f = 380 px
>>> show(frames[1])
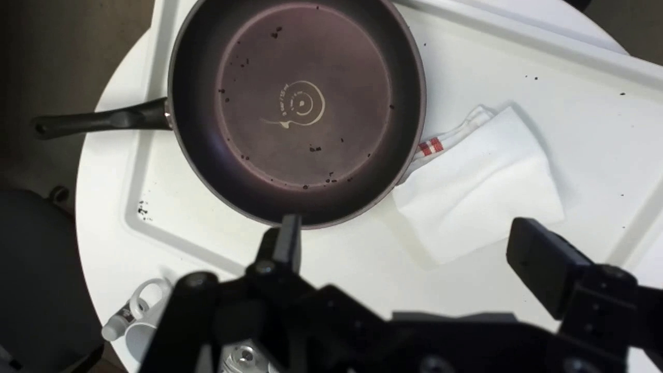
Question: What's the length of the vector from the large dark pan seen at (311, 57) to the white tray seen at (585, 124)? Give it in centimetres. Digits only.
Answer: 33.0

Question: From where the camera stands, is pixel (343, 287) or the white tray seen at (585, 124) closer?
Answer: white tray seen at (585, 124)

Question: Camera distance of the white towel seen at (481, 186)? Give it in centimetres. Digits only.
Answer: 46.6

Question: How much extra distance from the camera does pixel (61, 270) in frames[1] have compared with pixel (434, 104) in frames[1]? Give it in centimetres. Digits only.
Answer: 57.6

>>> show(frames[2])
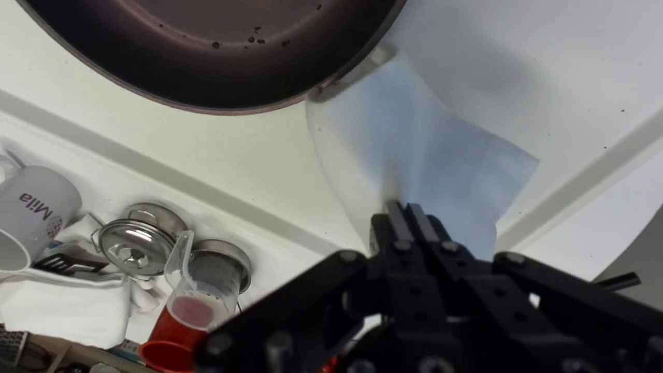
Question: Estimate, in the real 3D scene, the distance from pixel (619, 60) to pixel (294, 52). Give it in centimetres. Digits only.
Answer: 28.1

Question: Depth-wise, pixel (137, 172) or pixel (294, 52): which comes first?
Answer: pixel (294, 52)

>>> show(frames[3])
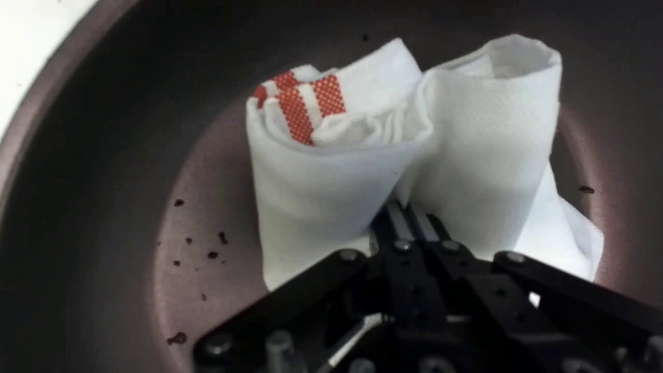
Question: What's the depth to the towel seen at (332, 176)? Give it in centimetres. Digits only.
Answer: 14.8

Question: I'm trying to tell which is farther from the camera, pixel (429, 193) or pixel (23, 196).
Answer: pixel (429, 193)

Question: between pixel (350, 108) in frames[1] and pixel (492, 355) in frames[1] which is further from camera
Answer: pixel (350, 108) in frames[1]

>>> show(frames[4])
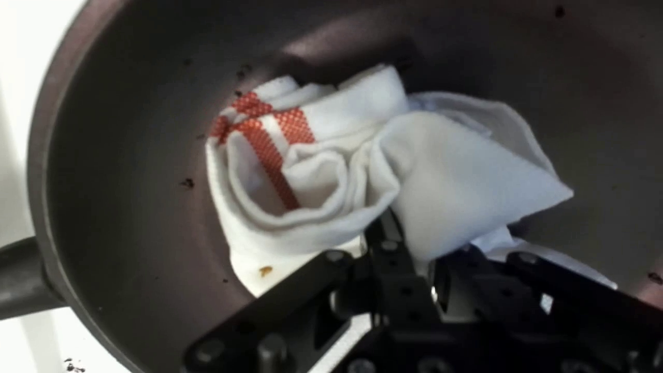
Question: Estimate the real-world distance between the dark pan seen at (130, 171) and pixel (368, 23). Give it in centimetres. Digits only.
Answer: 12.6

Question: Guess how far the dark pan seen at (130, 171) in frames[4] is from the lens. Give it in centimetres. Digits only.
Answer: 17.9

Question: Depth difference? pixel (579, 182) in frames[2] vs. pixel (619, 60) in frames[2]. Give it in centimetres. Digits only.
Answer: 6.7

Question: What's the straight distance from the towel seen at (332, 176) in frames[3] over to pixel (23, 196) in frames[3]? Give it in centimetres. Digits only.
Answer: 10.0

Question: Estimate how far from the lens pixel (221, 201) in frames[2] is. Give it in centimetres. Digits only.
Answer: 45.1

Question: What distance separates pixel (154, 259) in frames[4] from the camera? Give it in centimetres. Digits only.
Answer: 20.7

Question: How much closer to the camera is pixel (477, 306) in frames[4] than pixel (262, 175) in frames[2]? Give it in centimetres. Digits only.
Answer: 33.3

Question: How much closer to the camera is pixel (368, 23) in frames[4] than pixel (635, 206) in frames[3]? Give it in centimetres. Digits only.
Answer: 4.9

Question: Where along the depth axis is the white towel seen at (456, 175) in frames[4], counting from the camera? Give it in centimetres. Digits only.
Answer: 13.4

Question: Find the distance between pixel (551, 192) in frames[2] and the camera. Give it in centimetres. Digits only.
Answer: 41.2

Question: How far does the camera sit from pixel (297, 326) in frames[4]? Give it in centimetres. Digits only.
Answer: 9.4

